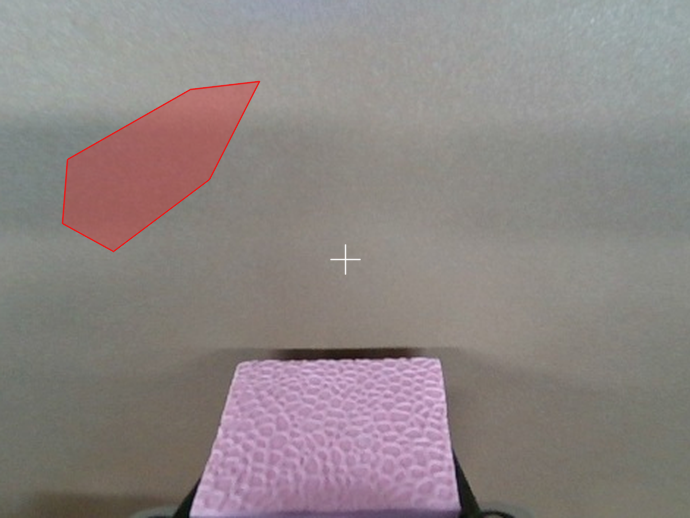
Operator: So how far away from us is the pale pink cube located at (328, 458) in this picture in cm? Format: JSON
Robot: {"answer_cm": 13.0}
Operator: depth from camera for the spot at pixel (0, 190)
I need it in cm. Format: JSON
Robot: {"answer_cm": 17.4}
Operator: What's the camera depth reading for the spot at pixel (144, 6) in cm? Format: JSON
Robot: {"answer_cm": 15.5}
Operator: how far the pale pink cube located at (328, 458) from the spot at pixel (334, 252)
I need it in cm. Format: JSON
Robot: {"answer_cm": 6.3}
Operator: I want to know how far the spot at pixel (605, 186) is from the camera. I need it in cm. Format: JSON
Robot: {"answer_cm": 16.1}
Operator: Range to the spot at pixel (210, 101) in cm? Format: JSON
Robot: {"answer_cm": 16.1}
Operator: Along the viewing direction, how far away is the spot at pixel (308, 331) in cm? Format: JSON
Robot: {"answer_cm": 18.0}
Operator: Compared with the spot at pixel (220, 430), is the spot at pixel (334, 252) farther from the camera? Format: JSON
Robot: {"answer": true}
